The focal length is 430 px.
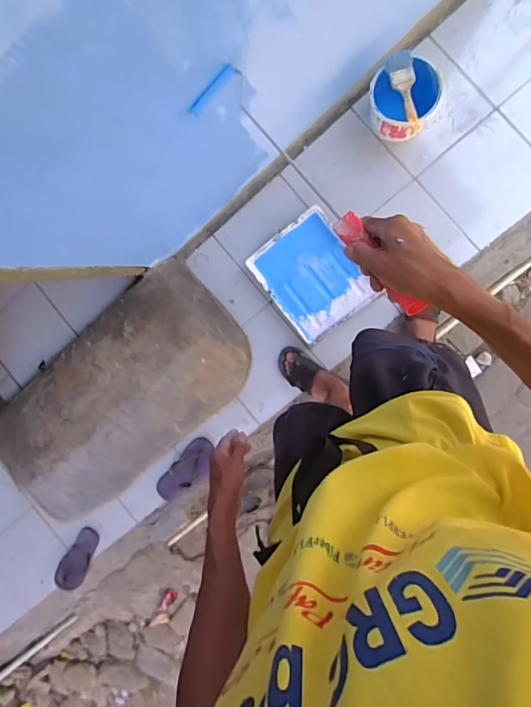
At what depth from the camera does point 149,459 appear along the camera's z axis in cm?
155.6

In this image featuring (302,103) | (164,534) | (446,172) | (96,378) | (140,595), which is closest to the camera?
(302,103)

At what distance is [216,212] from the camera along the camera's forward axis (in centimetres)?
130.0

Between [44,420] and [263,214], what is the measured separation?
1035 mm

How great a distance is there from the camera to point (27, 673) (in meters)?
1.95

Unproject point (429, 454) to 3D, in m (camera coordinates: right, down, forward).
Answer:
(0.151, 0.086, 0.411)

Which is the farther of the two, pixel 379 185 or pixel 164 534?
pixel 164 534

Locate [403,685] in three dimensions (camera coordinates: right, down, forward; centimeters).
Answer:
(5.9, 13.8, 20.8)

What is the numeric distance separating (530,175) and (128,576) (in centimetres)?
201.1

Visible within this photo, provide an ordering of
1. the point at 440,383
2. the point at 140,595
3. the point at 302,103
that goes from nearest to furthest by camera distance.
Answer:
the point at 440,383 → the point at 302,103 → the point at 140,595

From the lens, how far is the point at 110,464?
1555 millimetres

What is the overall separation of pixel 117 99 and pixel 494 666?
71.6cm

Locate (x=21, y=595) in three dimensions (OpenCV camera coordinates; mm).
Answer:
(-993, 952, 1926)

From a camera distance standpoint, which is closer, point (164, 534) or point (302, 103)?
point (302, 103)

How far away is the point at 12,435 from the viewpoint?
1.58 meters

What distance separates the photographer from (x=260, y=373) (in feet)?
4.77

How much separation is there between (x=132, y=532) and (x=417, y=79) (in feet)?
5.69

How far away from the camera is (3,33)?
1.279 ft

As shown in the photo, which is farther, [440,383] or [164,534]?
[164,534]

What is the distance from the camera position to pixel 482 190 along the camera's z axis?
4.073 feet

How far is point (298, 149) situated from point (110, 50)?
85.6 cm

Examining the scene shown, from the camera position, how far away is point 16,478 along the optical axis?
5.408 ft

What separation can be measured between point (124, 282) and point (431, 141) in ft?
3.77
